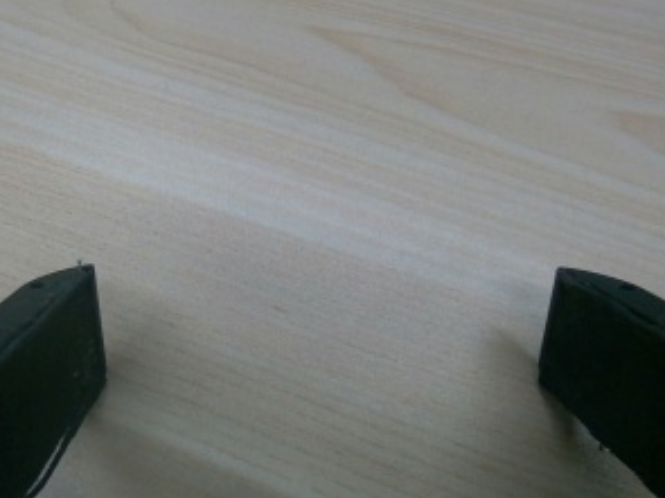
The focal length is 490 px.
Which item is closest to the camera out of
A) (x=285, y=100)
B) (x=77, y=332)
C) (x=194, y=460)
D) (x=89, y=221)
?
(x=77, y=332)

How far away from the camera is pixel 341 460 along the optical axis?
92mm

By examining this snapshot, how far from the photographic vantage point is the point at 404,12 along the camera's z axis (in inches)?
6.09

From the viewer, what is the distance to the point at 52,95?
5.02 inches

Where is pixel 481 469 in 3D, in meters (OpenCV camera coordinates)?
(0.027, 0.041, 0.094)

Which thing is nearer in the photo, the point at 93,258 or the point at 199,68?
the point at 93,258

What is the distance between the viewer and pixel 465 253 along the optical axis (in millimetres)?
116

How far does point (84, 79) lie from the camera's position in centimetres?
13.1

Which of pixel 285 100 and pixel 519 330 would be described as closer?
pixel 519 330

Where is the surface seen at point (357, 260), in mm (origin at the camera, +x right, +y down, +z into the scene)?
(5, 3, 112)

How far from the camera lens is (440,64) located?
14.5 centimetres

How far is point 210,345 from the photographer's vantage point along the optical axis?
10.0 cm

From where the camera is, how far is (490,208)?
122mm

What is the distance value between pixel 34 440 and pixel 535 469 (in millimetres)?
85

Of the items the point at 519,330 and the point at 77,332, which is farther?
the point at 519,330

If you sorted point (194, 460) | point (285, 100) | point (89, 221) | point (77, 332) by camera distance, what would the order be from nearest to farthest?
point (77, 332), point (194, 460), point (89, 221), point (285, 100)

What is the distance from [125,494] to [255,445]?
25 millimetres

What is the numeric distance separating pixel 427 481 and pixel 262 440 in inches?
1.23

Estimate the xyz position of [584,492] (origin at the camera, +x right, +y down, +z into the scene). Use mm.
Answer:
(46, 45, 94)

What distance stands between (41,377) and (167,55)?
0.357ft

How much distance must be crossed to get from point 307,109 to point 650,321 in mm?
92

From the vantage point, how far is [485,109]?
5.42 inches

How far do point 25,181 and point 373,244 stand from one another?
0.284 ft
